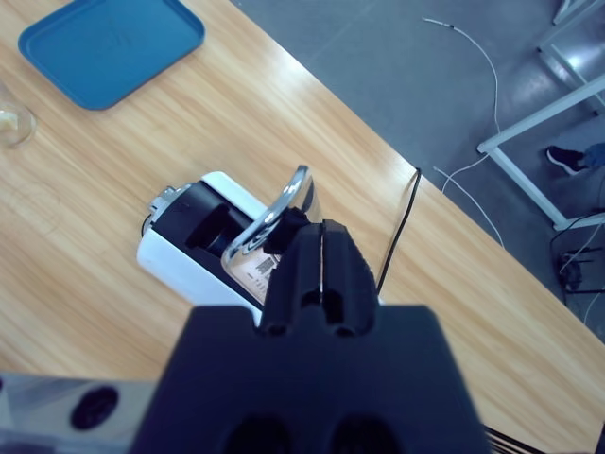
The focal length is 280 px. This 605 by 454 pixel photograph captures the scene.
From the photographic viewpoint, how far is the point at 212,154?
16.85 inches

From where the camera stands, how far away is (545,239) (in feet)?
5.467

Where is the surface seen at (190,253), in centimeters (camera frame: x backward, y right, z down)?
(-19.7, -8.4, 0.9)

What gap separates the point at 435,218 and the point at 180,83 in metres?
0.489

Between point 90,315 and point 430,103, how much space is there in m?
1.800

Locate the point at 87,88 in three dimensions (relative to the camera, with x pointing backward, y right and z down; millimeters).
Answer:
(-391, -317, -216)

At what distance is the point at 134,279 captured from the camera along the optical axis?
36.9 centimetres

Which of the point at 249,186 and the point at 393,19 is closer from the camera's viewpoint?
the point at 249,186

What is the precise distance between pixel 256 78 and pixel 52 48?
294 millimetres

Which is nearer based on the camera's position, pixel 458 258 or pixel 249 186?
pixel 249 186

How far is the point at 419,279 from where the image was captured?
0.493m

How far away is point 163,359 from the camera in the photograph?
1.186 ft

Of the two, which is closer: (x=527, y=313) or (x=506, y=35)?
(x=527, y=313)

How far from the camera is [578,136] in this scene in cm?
199.9

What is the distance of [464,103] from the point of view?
167.6 cm

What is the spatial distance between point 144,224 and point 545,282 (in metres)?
2.022

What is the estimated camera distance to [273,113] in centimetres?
47.2

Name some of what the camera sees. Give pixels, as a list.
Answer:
- silver lever (279, 213)
